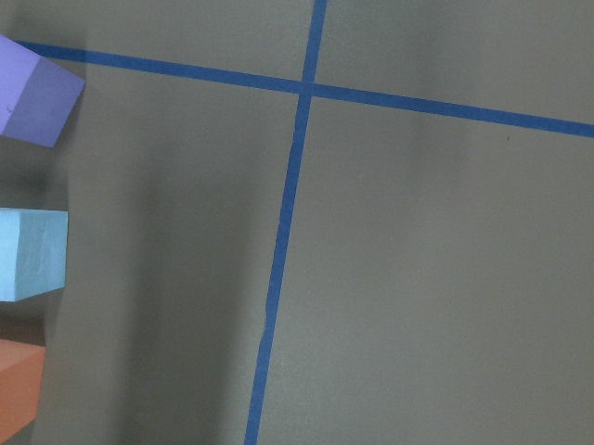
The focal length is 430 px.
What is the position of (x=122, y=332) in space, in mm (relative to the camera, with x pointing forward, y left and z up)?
(349, 143, -91)

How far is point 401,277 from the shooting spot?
34.2 cm

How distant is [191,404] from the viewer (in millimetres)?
349

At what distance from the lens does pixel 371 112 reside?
0.340 metres

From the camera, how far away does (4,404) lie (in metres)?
0.308

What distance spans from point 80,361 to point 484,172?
1.184 feet

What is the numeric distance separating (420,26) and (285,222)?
7.43 inches

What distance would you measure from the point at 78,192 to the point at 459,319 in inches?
12.76

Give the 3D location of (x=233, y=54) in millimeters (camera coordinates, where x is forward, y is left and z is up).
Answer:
(342, 51, 133)

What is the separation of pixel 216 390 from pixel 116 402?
8.3 centimetres

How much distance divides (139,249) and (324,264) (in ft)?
0.492

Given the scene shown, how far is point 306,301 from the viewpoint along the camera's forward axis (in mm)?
345

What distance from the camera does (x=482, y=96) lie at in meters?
0.338

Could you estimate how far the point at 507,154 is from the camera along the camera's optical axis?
1.109 ft

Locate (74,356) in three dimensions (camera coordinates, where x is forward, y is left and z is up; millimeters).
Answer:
(350, 182, -111)

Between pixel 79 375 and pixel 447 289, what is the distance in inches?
12.11

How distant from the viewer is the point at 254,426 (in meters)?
0.347

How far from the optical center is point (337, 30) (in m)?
0.339
